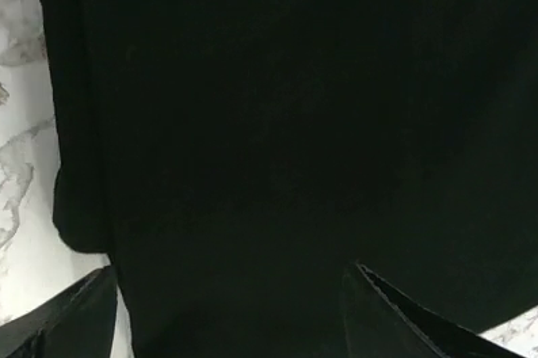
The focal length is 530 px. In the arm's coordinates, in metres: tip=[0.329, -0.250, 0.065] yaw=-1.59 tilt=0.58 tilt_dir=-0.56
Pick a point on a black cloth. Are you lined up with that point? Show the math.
Black cloth: at (309, 82)
Spot straight below the gripper: (192, 227)
Gap right in the image ≈ 0.040 m
Gap up in the image ≈ 0.048 m
Image right, in the arm's axes = (cos(yaw), sin(yaw)) = (cos(-1.59), sin(-1.59)) = (-0.019, -1.000)
Image up, in the arm's axes = (-sin(yaw), cos(yaw)) = (1.000, -0.019)
Move = gap right · image right + gap up · image up = 0.040 · (-0.019, -1.000) + 0.048 · (1.000, -0.019) = (0.047, -0.041) m
Goal = tip + move = (0.329, -0.250) + (0.047, -0.041) = (0.376, -0.291) m
Distance to move = √(0.047² + (-0.041)²) = 0.062 m
Lined up (within 0.02 m)? 0.062 ≥ 0.02, so no
